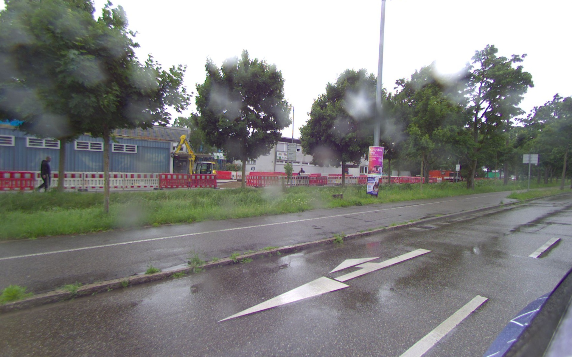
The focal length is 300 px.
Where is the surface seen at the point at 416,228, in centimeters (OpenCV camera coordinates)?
(393, 152, 868)

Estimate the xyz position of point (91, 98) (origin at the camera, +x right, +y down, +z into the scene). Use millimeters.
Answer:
(-4180, -1619, 6479)

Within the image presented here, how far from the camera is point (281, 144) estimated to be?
44.5m

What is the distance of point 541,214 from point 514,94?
15.7 metres

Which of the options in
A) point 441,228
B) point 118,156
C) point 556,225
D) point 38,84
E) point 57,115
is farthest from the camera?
point 118,156

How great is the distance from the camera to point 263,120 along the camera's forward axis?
19.6 metres

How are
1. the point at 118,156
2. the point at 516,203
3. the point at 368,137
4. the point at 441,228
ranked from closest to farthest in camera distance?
the point at 441,228 < the point at 516,203 < the point at 368,137 < the point at 118,156

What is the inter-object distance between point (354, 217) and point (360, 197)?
4544 mm

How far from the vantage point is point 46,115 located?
6.40 m

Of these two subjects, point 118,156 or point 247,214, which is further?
point 118,156

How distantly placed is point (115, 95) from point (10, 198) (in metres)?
7.87

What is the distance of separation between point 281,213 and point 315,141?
15802mm

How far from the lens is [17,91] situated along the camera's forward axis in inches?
409

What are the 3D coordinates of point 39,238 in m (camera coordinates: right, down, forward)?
(-4.93, 1.24, 6.00)

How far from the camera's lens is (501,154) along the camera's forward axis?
1339 inches

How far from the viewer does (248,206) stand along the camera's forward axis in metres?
10.5

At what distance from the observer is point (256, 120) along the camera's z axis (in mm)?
17692

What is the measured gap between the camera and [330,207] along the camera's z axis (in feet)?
40.0

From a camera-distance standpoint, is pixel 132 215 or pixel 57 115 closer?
pixel 57 115

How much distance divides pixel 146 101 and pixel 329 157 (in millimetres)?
19194

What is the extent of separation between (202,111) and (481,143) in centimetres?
2236

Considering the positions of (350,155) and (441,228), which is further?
(350,155)

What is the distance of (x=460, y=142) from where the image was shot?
81.6 feet
